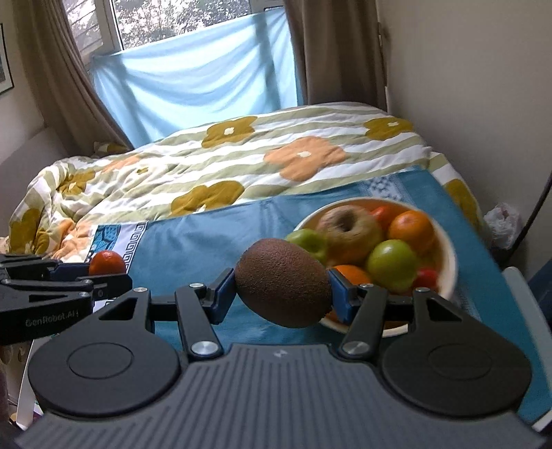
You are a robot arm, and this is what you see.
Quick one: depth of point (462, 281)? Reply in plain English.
The estimated depth of point (462, 281) from the camera is 247 mm.

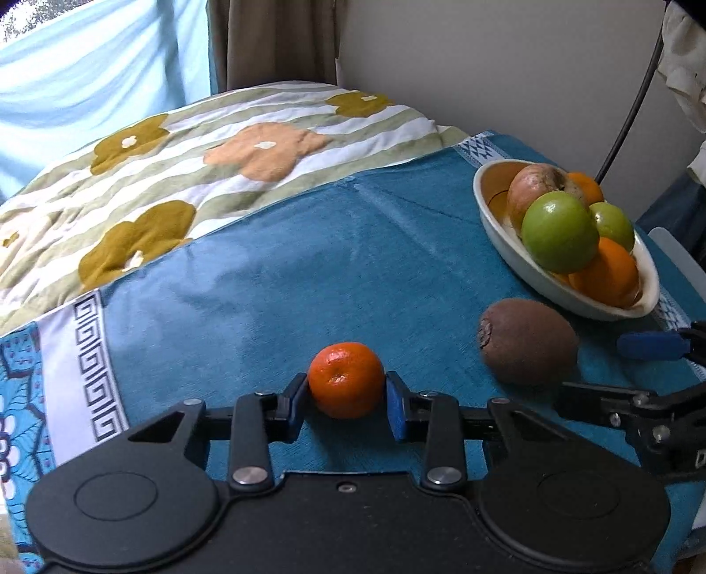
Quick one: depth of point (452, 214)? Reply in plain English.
The estimated depth of point (452, 214) from the camera is 271 mm.

